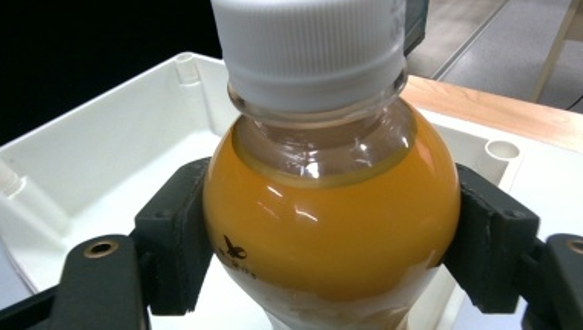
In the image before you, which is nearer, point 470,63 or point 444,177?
point 444,177

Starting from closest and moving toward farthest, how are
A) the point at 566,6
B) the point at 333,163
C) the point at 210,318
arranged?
the point at 333,163 < the point at 210,318 < the point at 566,6

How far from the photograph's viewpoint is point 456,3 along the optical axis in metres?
2.449

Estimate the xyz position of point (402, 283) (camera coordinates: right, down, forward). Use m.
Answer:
(0.023, 0.025, 0.069)

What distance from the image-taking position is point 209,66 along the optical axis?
0.310 metres

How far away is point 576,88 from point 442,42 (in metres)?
0.769

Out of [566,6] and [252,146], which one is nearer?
[252,146]

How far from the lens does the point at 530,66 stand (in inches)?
66.25

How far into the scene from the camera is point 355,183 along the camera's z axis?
0.065 meters

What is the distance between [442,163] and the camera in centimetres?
7.6

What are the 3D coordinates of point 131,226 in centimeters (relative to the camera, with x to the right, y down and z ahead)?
(-13.3, 5.1, 27.9)

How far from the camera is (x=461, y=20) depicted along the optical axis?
2.218 m

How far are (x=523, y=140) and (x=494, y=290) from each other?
0.279 m

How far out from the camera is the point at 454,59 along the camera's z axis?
6.046 ft

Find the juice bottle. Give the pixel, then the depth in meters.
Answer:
(332,217), 0.064 meters

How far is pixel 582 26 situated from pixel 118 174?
1461 mm

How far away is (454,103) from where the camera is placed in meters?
0.377

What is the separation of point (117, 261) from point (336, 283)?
42 millimetres
